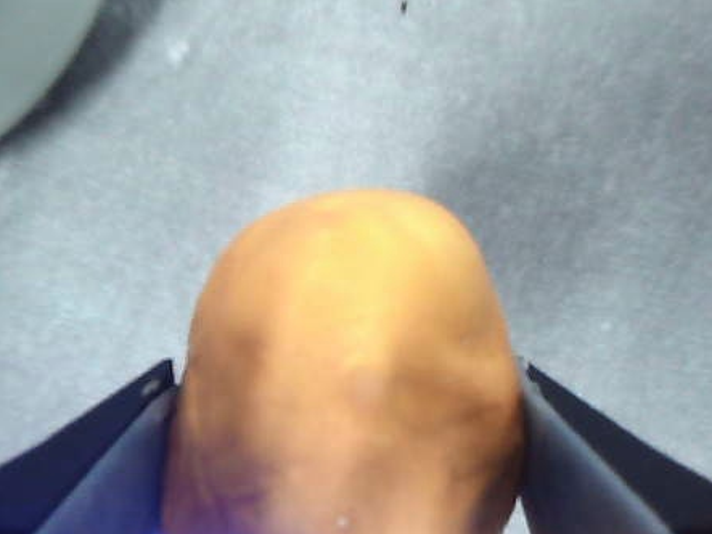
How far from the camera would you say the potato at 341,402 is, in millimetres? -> 102
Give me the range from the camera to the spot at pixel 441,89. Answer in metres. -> 0.268
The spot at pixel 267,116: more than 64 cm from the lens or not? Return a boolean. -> false
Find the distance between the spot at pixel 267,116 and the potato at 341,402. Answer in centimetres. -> 18.9
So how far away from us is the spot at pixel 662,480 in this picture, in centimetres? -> 10.1
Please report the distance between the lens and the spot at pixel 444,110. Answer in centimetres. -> 26.8
